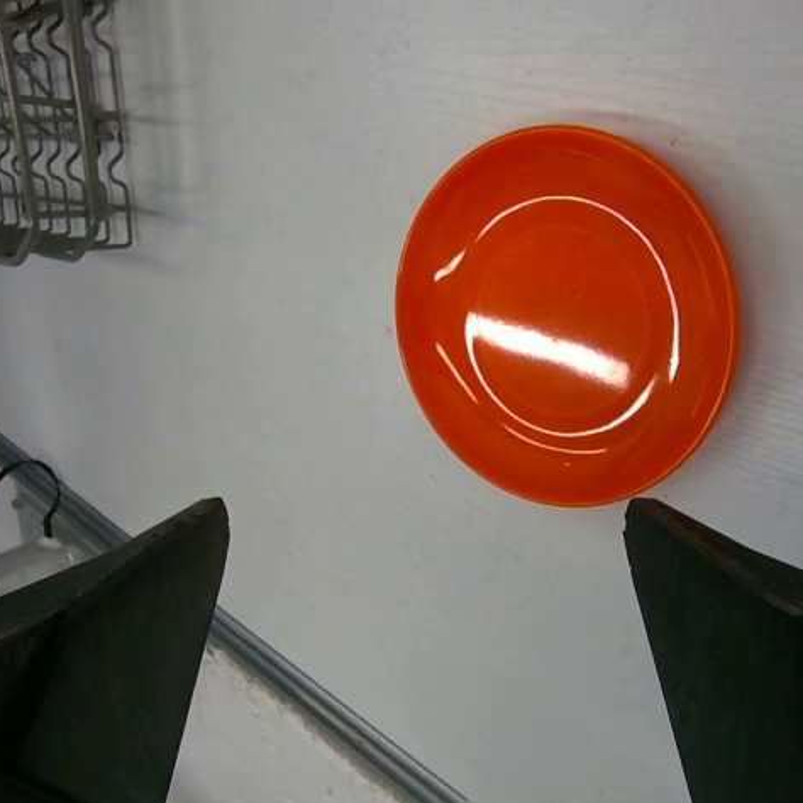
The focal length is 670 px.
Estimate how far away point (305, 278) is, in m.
0.366
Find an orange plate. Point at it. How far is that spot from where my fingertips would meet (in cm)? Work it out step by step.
Where the fingertips would meet: at (423, 515), depth ≈ 14.9 cm
Orange plate: at (568, 314), depth ≈ 26.8 cm
Ahead = object depth - fingertip depth = 26.8 - 14.9 = 11.9 cm
Right of the fingertips ≈ 5.7 cm
Down from the fingertips ≈ -6.2 cm
Total distance = sqrt(ahead^2 + right^2 + down^2) = sqrt(11.9^2 + 5.7^2 + (-6.2)^2) = 14.6 cm
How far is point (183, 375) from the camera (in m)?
0.467
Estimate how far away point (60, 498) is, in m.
0.656
